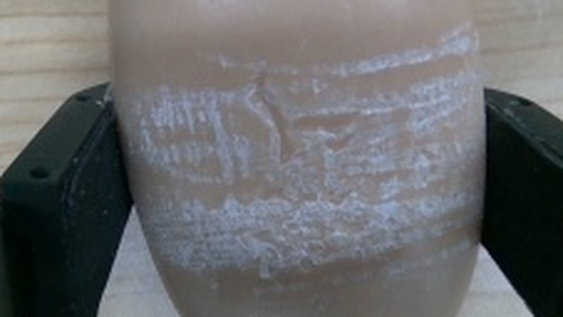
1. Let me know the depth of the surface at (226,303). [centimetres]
7.7 cm.
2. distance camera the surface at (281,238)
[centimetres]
7.2 cm.
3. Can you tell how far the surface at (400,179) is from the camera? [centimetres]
7.0 cm.
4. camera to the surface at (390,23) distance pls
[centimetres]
6.5 cm.
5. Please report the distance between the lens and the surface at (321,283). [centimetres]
7.5 cm.
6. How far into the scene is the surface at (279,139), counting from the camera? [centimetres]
6.7 cm.
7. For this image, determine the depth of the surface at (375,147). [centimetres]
6.8 cm.
